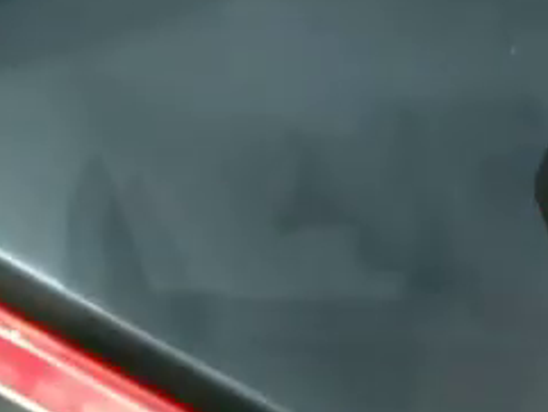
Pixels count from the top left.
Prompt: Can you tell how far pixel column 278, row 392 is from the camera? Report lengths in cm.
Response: ~17.1 centimeters

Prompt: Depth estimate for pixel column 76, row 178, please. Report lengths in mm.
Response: ~172 millimeters

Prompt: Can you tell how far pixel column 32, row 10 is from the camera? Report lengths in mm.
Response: ~178 millimeters

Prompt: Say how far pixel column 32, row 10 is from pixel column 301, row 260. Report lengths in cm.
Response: ~9.0 centimeters

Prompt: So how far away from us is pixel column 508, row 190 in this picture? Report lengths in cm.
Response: ~19.2 centimeters

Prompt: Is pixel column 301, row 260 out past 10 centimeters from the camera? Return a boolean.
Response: True

